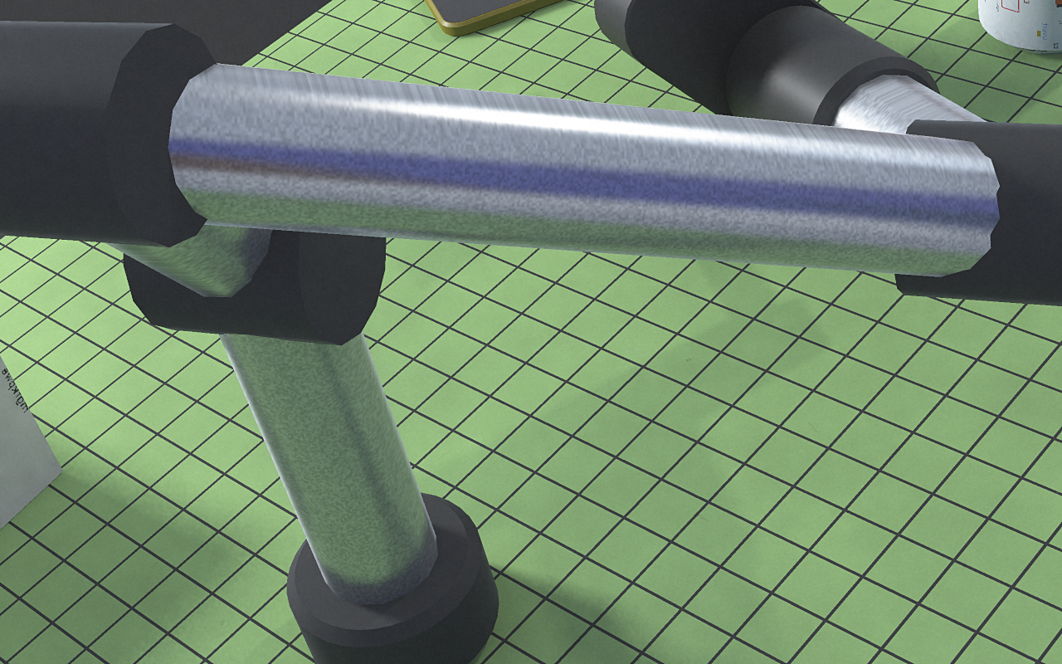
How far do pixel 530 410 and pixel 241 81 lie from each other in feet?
0.937

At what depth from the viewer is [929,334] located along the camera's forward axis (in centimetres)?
67.3

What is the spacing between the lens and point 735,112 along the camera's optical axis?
0.619 meters

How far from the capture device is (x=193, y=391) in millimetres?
736

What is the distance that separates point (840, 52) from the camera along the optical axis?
0.573m

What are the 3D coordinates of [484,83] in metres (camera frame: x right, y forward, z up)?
(-0.023, 0.866, 0.122)

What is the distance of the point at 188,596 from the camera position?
65.0 cm

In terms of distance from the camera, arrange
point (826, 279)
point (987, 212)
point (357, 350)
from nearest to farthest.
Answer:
1. point (987, 212)
2. point (357, 350)
3. point (826, 279)

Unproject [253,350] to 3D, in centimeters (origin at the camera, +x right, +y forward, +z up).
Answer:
(-8.0, 50.8, -0.5)

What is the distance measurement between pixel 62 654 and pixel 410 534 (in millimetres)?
157

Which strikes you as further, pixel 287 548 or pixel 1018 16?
pixel 1018 16

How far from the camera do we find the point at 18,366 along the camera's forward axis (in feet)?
2.537

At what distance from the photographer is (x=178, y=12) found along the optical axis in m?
2.126

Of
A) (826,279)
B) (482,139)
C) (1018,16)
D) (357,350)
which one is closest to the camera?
(482,139)

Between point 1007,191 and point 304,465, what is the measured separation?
22.2 cm

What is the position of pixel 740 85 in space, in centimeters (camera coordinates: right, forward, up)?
(7.2, 60.8, 8.5)

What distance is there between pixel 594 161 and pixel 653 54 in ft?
0.548

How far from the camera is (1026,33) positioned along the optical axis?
78.0 centimetres

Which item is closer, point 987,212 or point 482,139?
point 482,139

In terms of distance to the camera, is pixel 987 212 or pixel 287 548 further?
pixel 287 548

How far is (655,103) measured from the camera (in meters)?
0.823

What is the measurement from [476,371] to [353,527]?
0.537 feet

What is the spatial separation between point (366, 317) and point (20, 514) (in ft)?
0.843
